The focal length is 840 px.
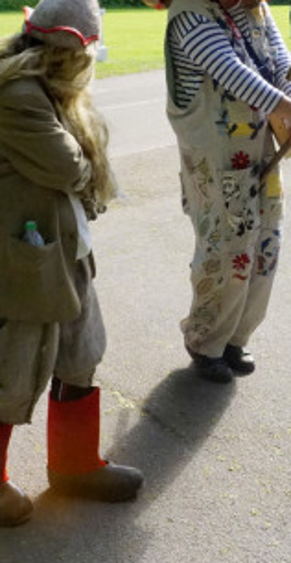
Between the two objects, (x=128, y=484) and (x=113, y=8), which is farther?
(x=113, y=8)

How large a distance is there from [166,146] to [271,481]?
6.42m

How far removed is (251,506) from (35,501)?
778 millimetres

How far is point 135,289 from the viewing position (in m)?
5.10

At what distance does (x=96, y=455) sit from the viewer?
3.07 m

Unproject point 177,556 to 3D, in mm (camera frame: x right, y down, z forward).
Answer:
(107, 896, 2772)

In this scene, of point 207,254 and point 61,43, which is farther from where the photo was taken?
point 207,254

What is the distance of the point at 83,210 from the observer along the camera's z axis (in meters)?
2.77

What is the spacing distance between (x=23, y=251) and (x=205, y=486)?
1201mm

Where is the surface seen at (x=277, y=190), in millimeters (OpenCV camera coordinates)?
(587, -406, 3685)

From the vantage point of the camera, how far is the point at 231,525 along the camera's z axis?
9.63 ft

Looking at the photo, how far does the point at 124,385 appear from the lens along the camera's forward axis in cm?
394

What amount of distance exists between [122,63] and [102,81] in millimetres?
2687

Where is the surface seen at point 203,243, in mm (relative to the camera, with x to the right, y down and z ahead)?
(253, -165, 3638)

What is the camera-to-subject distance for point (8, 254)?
257cm

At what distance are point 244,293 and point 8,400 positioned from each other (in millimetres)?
1365

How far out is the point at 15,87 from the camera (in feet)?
8.10

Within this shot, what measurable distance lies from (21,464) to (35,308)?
3.17 feet

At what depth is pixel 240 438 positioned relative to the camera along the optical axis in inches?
136

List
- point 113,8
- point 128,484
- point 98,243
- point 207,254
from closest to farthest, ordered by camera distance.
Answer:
point 128,484 < point 207,254 < point 98,243 < point 113,8

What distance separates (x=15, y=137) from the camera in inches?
97.6

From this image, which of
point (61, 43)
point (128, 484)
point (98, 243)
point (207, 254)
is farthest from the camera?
point (98, 243)

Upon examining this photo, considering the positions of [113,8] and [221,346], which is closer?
[221,346]
